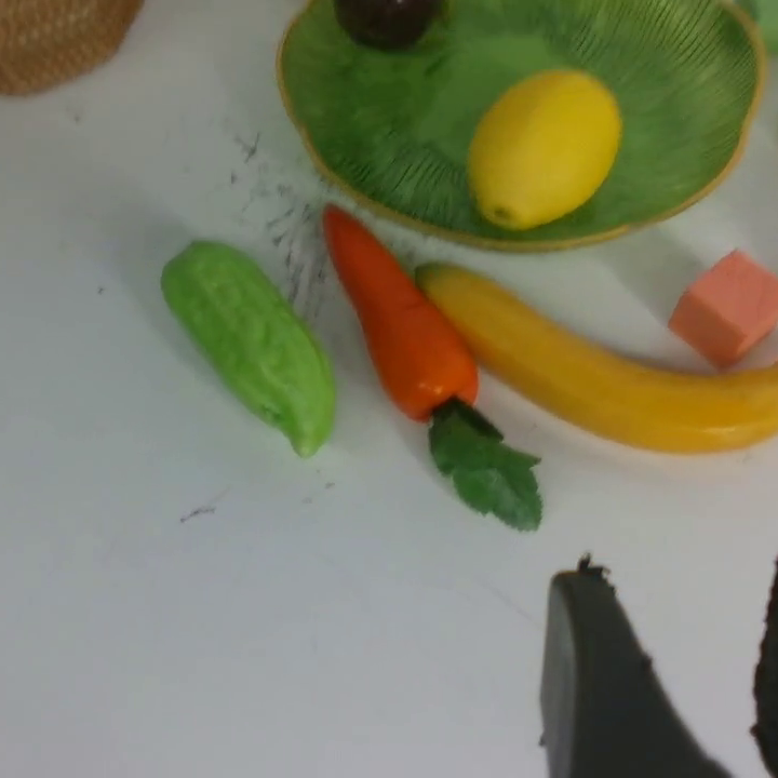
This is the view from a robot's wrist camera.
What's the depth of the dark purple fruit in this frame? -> 537 mm.
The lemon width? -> 77 mm.
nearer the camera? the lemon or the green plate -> The lemon.
